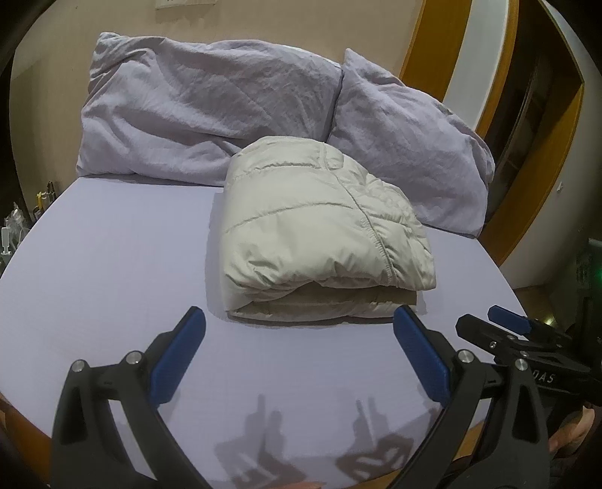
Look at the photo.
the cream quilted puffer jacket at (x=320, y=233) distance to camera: 20.9 cm
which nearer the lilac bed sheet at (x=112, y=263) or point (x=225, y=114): the lilac bed sheet at (x=112, y=263)
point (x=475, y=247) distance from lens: 54.9 cm
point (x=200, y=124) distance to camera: 37.9 cm
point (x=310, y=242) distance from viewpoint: 20.1 cm
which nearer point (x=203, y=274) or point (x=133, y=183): point (x=203, y=274)
